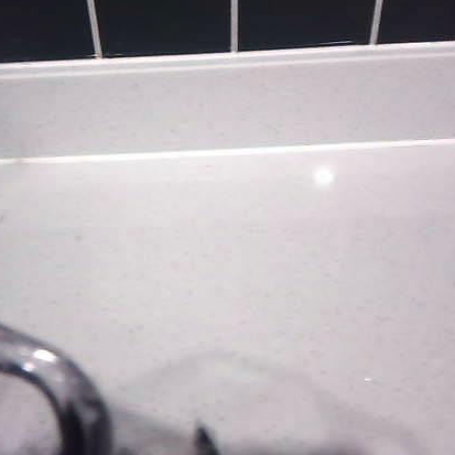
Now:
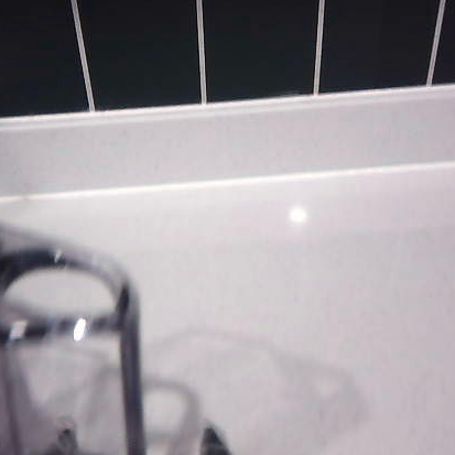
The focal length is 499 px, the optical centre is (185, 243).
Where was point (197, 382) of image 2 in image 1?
[211, 429]
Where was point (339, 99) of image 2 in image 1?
[401, 51]
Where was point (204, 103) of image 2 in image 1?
[234, 51]
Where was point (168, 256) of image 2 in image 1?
[182, 243]
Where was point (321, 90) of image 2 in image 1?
[379, 40]
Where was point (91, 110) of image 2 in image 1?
[98, 57]
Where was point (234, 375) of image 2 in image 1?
[259, 420]
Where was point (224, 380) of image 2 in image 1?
[246, 427]
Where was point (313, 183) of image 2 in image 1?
[360, 155]
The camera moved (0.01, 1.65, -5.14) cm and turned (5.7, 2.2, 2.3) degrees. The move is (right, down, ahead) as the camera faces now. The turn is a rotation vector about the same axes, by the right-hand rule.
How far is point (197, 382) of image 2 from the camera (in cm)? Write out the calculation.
Same point in image 1: (211, 429)
Lens distortion: small
Without the rotation = (211, 429) rotated by (-5.7, -2.2, -2.3) degrees = (201, 487)
Disparity in y = 487 - 382 = 105 px
Pixels from centre = 487 - 243 = 244 px
Depth = (focal length * move down - pixels from centre * move ahead) / disparity = (499 * 1.65 - 244 * (-5.14)) / 105 = (823.35 - (-1254.16)) / 105 = 2077.51 / 105 = 19.8 cm
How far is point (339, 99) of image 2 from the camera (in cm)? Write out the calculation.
Same point in image 1: (401, 51)
Lens distortion: small
Without the rotation = (401, 51) rotated by (-5.7, -2.2, -2.3) degrees = (366, 101)
Disparity in x = 366 - 339 = 27 px
Pixels from centre = 366 - 185 = 181 px
Depth = (focal length * move right - pixels from centre * move ahead) / disparity = (499 * 0.01 - 181 * (-5.14)) / 27 = (4.99 - (-930.34)) / 27 = 935.33 / 27 = 34.6 cm
